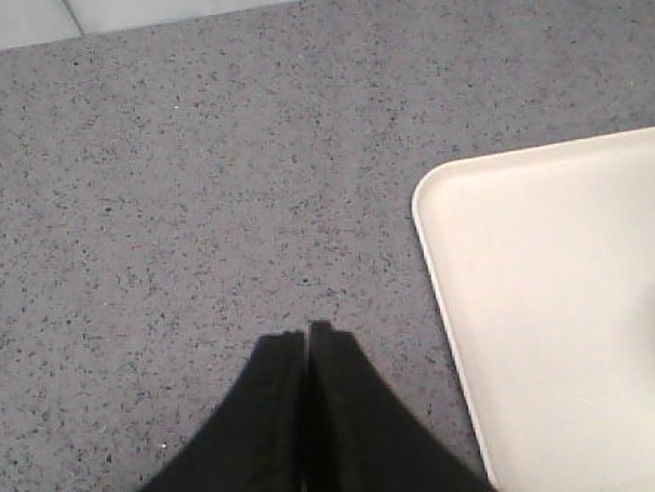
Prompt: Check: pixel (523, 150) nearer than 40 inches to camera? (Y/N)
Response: Y.

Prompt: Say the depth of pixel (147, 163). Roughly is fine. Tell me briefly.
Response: The distance from the camera to pixel (147, 163) is 19 inches.

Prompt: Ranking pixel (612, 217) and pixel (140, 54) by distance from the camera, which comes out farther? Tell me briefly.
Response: Between pixel (612, 217) and pixel (140, 54), the more distant from the lens is pixel (140, 54).

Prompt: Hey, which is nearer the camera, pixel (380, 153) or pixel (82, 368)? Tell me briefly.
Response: Depth-wise, of pixel (380, 153) and pixel (82, 368), the nearer is pixel (82, 368).

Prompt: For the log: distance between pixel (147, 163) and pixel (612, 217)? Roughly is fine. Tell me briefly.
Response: The 3D distance between pixel (147, 163) and pixel (612, 217) comes to 12 inches.

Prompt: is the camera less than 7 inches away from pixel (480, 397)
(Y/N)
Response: N.

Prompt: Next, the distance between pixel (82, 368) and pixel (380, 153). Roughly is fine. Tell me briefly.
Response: The Euclidean distance from pixel (82, 368) to pixel (380, 153) measures 9 inches.

